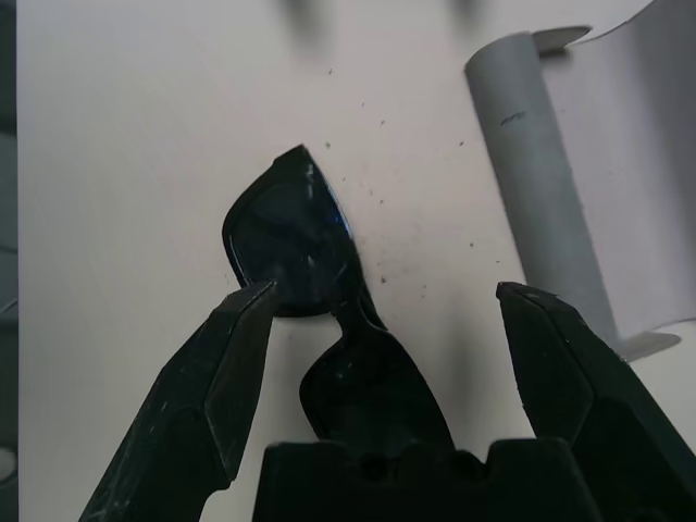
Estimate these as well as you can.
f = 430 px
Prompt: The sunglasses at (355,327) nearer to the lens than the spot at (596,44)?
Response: yes

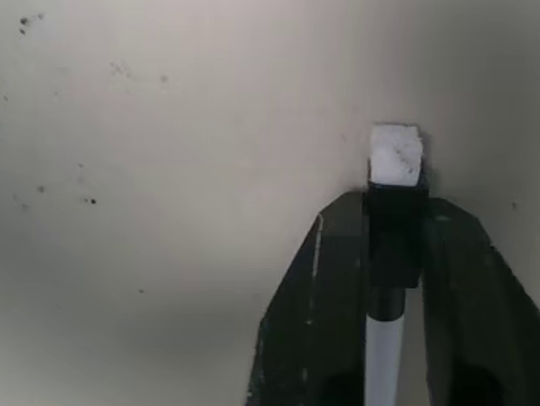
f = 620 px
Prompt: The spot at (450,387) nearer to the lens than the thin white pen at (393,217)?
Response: yes

